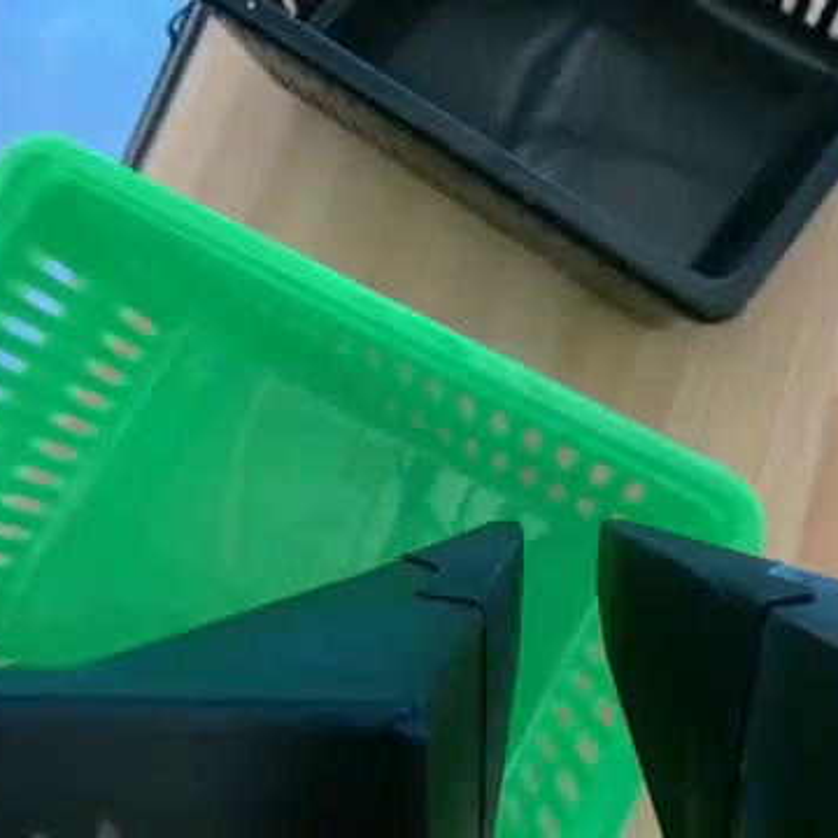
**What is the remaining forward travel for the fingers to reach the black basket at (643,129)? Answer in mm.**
165 mm

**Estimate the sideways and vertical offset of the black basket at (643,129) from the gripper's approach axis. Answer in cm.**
Right: 3.8 cm, up: 6.3 cm

